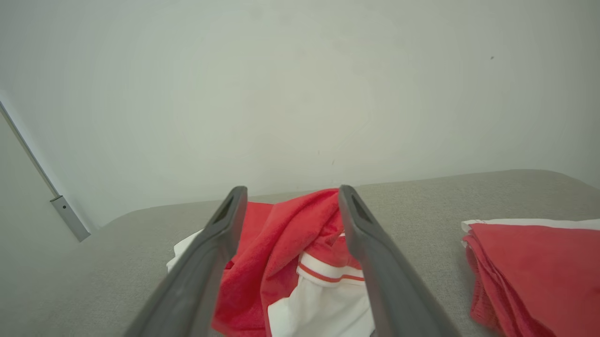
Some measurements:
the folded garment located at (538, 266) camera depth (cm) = 18.2
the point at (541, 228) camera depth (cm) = 21.0
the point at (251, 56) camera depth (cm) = 55.7
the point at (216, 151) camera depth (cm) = 67.3
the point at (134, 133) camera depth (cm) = 70.4
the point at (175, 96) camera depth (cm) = 63.0
